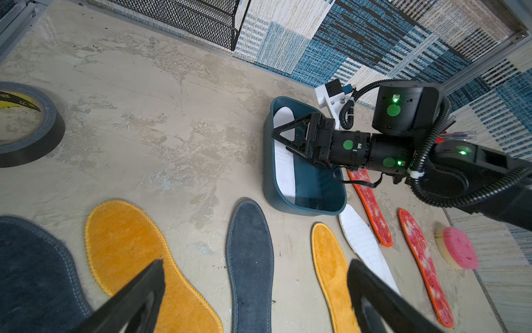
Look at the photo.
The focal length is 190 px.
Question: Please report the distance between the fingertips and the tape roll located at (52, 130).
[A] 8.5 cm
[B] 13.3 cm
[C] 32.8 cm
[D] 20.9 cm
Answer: [C]

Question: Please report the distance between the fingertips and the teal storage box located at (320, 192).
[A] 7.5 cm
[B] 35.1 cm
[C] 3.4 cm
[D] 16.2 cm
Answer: [B]

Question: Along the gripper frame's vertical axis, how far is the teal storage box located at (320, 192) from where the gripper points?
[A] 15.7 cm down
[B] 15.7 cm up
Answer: [A]

